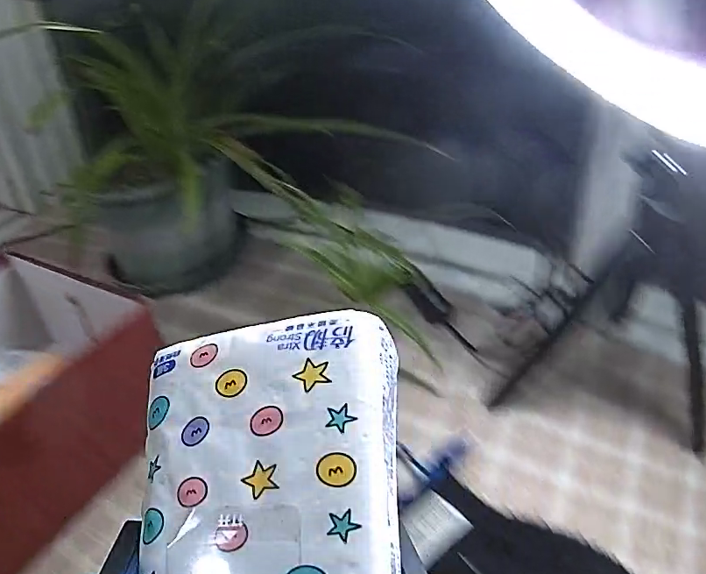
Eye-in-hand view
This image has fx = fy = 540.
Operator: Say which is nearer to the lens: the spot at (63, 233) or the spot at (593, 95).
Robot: spot at (593, 95)
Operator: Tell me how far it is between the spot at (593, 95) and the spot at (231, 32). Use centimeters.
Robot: 30.9
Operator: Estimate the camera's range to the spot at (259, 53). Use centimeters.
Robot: 44.5
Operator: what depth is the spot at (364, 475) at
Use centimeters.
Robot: 8.9
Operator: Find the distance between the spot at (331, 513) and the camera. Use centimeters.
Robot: 8.6
